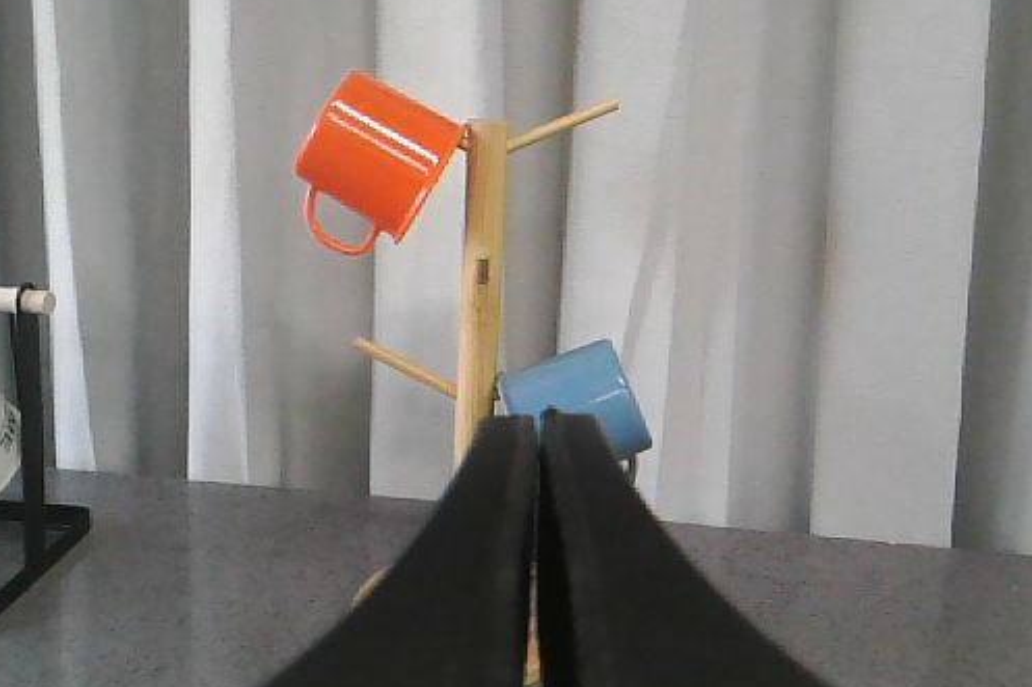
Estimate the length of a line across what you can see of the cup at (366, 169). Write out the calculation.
Actual span ≈ 6.5 cm
Opposite edges: (308, 138), (423, 200)
Apparent span = √((423 − 308)² + (200 − 138)²) = 131 px
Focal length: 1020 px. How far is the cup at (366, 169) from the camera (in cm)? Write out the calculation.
Distance = focal length × actual span / apparent span = 1020 × 6.5 / 131 = 50.6 cm
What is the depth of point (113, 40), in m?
0.705
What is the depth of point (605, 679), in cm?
6.4
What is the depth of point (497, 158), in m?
0.522
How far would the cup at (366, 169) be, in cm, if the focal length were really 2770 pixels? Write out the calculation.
Distance = focal length × actual span / apparent span = 2770 × 6.5 / 131 = 137.4 cm
